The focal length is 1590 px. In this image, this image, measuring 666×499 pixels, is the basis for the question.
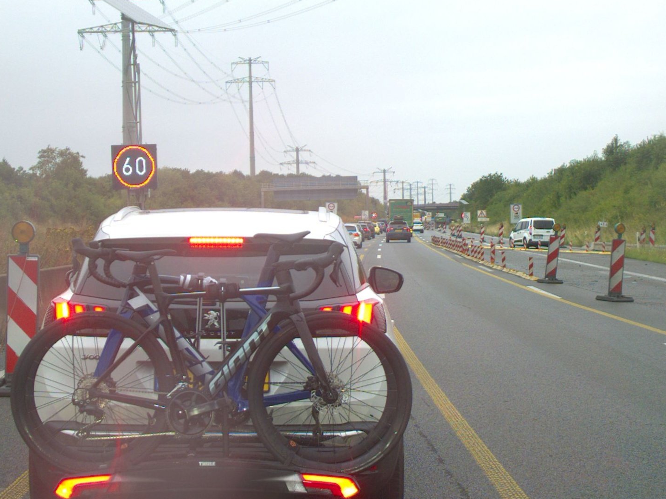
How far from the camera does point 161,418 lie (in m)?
6.40

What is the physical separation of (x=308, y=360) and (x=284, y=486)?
69 centimetres

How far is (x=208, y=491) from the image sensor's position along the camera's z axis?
637cm

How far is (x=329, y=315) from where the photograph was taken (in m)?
6.91

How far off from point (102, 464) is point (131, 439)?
20cm

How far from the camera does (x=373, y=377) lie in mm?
7197

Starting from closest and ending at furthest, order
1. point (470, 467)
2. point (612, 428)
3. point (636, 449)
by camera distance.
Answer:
1. point (470, 467)
2. point (636, 449)
3. point (612, 428)

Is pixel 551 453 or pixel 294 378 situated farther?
pixel 551 453

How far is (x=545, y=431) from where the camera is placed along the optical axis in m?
11.6

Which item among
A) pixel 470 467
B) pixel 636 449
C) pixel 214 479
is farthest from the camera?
pixel 636 449

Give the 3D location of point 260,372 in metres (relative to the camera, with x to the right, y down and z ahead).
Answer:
(-0.32, 0.54, 7.06)

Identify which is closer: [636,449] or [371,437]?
[371,437]

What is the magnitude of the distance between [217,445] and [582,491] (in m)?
2.99

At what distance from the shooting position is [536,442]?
1105 centimetres

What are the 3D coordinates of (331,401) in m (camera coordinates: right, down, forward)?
(-0.01, 0.62, 6.53)

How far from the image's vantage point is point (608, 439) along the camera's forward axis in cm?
1111

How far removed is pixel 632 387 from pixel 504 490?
5930 millimetres

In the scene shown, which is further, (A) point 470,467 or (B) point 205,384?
(A) point 470,467

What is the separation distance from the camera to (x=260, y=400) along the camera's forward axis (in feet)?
21.1

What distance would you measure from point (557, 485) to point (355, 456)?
9.65 feet

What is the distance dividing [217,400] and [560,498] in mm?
2865

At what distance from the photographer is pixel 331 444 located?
22.0 ft

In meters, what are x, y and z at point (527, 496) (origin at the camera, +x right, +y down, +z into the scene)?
(1.09, 1.38, 8.93)
